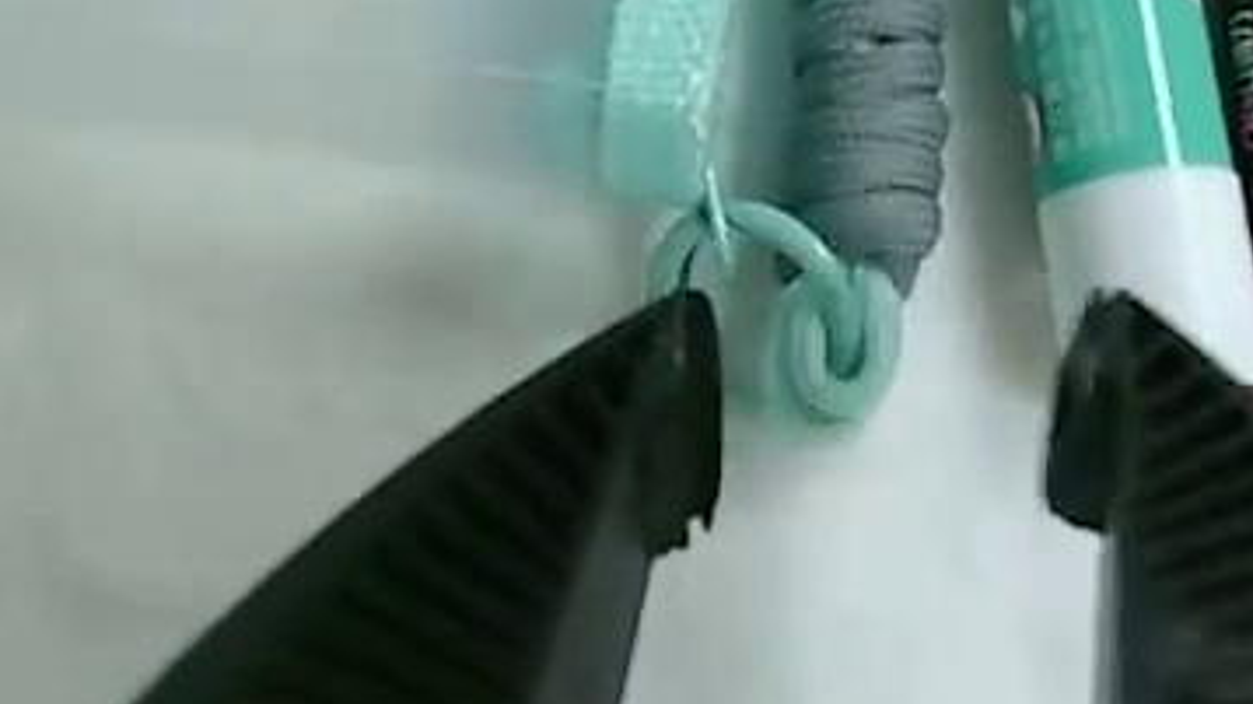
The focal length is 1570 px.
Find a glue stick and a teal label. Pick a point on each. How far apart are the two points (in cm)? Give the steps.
Glue stick: at (1139, 187), depth ≈ 15.2 cm
Teal label: at (1107, 19), depth ≈ 15.6 cm
Difference in the image plane ≈ 1.7 cm
Depth difference = 15.6 − 15.2 = 0.4 cm
Total distance = √(difference in the image plane² + depth difference²) = √(1.7² + 0.4²) = 1.7 cm
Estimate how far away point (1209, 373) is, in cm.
12.1
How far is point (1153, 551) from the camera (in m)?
0.101
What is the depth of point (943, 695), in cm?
15.4
